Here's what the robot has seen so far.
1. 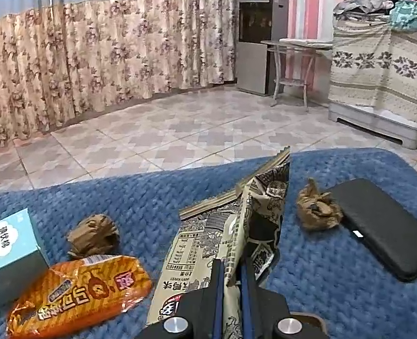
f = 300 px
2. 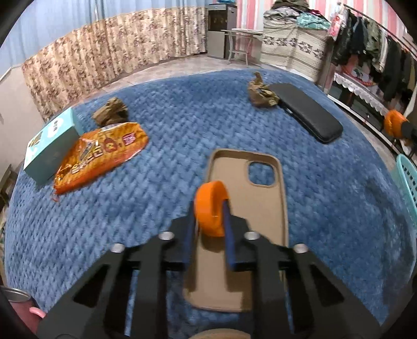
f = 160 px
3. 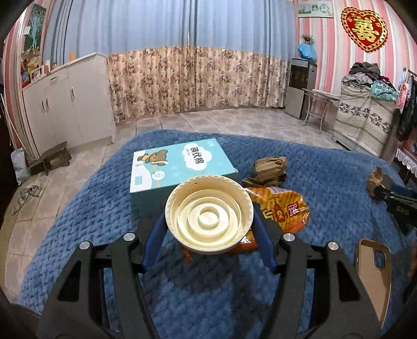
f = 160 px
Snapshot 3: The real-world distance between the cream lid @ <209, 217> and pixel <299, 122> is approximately 102.8 inches.
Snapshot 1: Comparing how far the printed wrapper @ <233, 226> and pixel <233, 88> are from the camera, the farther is pixel <233, 88>.
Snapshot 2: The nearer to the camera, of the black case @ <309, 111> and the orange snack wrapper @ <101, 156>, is the orange snack wrapper.
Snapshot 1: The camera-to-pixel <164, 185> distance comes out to 14.7 inches.
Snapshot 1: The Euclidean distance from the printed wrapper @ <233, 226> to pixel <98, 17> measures 95.2 inches.
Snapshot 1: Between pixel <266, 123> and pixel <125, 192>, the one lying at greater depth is pixel <266, 123>.
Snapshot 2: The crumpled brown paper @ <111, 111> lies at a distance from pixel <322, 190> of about 11.0 inches.
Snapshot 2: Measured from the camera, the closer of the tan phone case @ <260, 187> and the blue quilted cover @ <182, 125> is the tan phone case.
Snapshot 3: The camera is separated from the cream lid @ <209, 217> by 4.2 inches.
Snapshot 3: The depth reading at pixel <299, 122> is 85.6 inches.
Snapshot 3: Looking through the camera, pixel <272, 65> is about 84.5 inches away.
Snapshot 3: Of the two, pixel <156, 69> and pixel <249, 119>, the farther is pixel <249, 119>.
